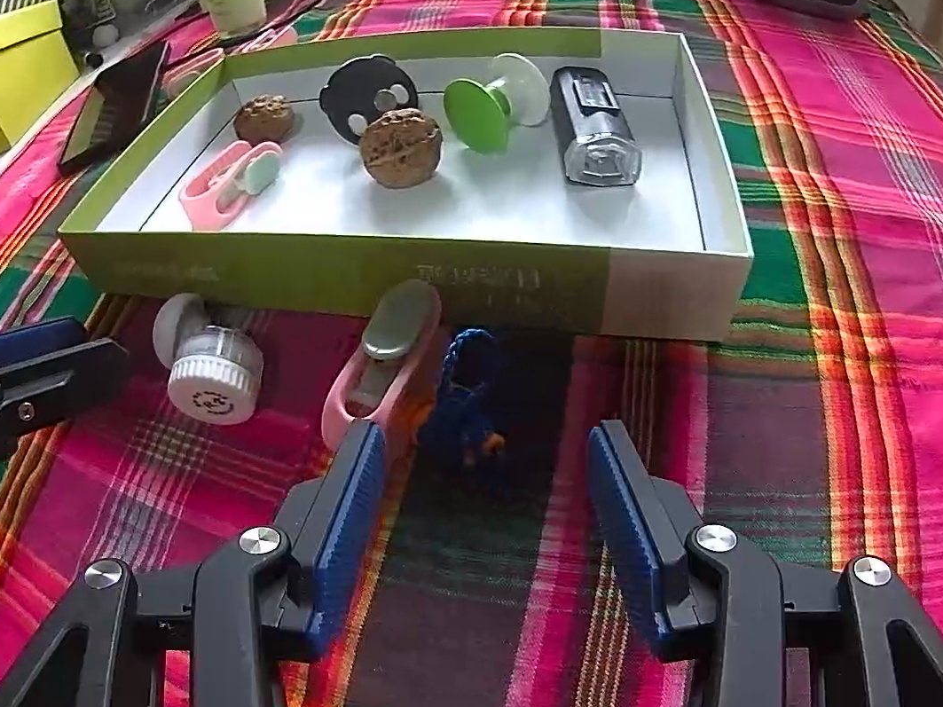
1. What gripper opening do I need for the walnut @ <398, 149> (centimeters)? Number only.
3.1
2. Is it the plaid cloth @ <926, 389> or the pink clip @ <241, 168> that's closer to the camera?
plaid cloth
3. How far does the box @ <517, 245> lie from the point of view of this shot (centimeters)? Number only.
13.3
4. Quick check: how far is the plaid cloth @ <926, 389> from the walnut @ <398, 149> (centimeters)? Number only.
20.1
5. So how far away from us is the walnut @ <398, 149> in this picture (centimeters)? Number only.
19.4
